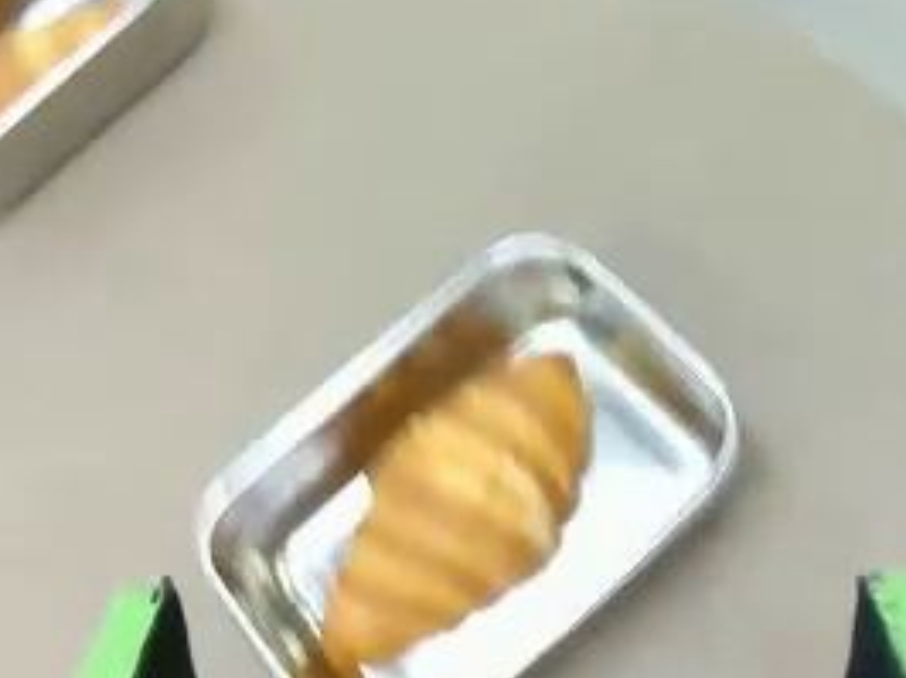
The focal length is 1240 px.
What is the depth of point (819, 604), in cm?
40.1
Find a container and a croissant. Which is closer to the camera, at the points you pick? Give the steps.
Container: pixel (277, 516), depth ≈ 49.1 cm
Croissant: pixel (475, 485), depth ≈ 43.3 cm
Depths: 43.3 < 49.1
Closer: croissant
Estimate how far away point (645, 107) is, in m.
0.526
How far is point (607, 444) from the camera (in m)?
0.461
